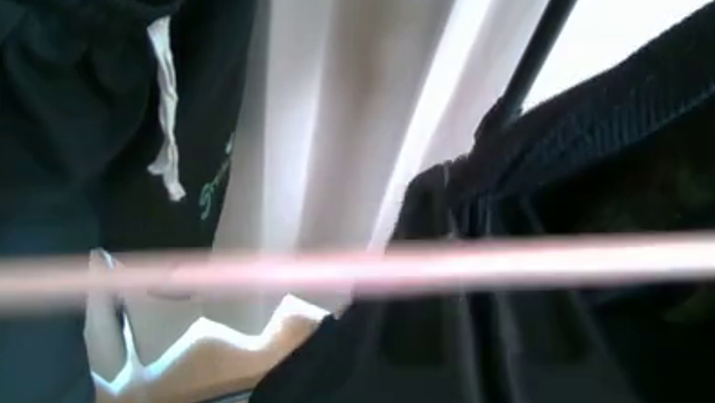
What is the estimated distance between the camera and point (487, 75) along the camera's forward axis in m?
0.73

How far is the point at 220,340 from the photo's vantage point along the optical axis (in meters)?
1.24

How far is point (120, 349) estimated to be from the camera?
111.9cm

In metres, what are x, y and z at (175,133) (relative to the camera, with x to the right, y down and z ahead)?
(-0.125, -0.046, 0.419)

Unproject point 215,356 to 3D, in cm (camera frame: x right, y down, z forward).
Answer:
(-28.6, 31.5, 121.6)

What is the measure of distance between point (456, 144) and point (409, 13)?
240 millimetres

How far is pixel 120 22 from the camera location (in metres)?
0.29

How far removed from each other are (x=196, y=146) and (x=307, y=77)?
0.937ft

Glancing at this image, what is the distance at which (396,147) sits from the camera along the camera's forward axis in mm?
837

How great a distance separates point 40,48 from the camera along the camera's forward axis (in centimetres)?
27.5

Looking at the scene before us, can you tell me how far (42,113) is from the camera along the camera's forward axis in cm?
28.3

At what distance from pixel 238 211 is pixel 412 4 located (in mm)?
373

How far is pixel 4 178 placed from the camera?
0.924ft

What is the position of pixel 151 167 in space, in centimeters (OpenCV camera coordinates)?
(-13.9, -2.2, 41.5)

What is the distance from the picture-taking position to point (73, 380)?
47.1cm

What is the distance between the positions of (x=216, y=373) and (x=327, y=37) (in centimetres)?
76.8

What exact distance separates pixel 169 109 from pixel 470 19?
1.332 feet

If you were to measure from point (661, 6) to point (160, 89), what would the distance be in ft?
2.06
